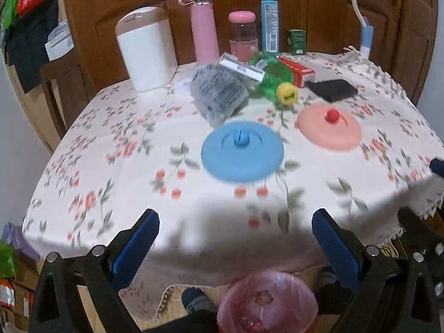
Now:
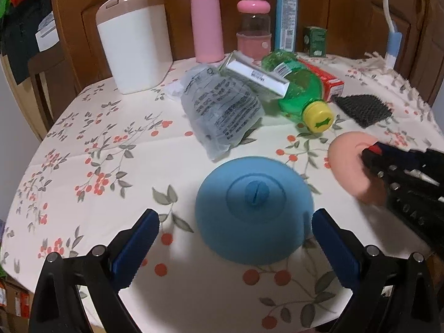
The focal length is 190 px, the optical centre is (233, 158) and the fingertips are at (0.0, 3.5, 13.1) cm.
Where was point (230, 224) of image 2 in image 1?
[224, 157]
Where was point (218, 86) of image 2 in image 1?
[215, 76]
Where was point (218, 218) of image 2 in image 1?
[216, 155]
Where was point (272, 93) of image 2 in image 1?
[252, 80]
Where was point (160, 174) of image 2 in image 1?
[175, 138]
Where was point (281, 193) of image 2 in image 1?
[259, 138]
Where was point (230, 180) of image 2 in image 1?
[224, 134]
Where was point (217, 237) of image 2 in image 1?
[216, 166]
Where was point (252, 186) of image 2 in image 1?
[237, 133]
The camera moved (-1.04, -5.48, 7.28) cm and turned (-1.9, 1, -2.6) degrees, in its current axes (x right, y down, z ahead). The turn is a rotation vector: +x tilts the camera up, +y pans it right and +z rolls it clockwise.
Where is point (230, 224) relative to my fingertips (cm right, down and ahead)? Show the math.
In image 1: (224, 157)
Lens distortion: small
With the camera's turn undone = (224, 157) rotated by (1.9, -1, 2.6) degrees = (221, 150)
Shift in y = 150 - 224 = -74 px
Pixels from centre = 150 - 158 = -8 px
Depth = (focal length * move down - pixels from centre * move ahead) / shift = (190 * (-5.48) - (-8) * 7.28) / (-74) = (-1041.2 - (-58.24)) / (-74) = -982.96 / (-74) = 13.3 cm
Right of the camera ≈ -0.2 cm
Down from the camera ≈ 4.8 cm
From the fingertips = (right, down, depth) - fingertips = (-0.2, 4.8, 13.3) - (0.0, 3.5, 13.1) = (-0.2, 1.3, 0.2) cm
Would closing now pinch that exact spot? maybe
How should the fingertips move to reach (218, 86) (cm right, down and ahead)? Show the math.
In image 1: (215, 76)
Lens distortion: too large to triangulate
Estimated depth ≈ 16.2 cm
Right of the camera ≈ -1.3 cm
Down from the camera ≈ -6.4 cm
From the fingertips = (right, down, depth) - fingertips = (-1.3, -6.4, 16.2) - (0.0, 3.5, 13.1) = (-1.3, -9.9, 3.1) cm
Would closing now pinch that exact spot? no
